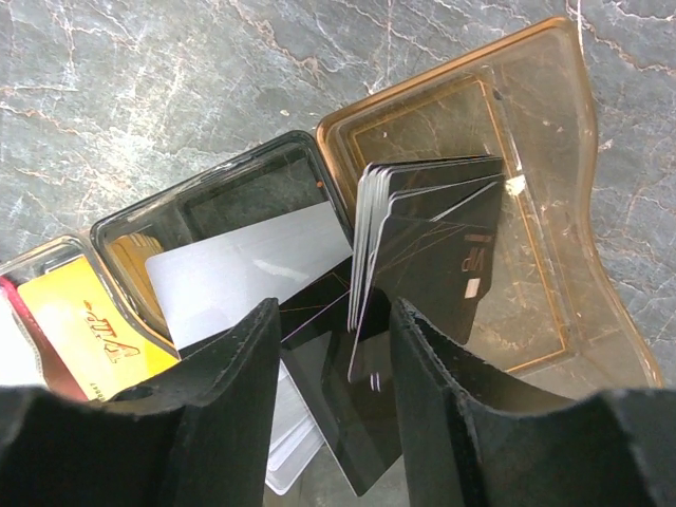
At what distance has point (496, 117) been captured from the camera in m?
0.197

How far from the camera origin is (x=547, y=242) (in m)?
0.213

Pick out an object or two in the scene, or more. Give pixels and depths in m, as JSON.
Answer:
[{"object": "silver card", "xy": [243, 265], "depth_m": 0.179}, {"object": "amber tray", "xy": [548, 127], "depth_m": 0.198}]

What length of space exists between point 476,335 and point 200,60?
0.588 feet

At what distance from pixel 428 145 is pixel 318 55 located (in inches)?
2.37

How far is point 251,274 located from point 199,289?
2.1 centimetres

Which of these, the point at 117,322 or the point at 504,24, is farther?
the point at 117,322

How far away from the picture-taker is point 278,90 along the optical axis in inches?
7.68

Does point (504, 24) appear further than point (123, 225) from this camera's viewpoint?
Yes

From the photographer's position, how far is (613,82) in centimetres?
19.3

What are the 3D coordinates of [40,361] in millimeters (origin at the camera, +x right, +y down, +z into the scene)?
(-143, 52, 218)

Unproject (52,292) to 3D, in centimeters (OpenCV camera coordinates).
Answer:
(-12.9, 1.7, 20.5)

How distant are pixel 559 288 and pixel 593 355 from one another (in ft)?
0.138

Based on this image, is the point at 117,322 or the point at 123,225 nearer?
the point at 123,225

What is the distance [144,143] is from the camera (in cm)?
20.2

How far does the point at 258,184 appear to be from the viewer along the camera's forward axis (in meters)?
0.206

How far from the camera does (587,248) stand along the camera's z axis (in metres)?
0.214

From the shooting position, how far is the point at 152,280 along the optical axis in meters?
0.161
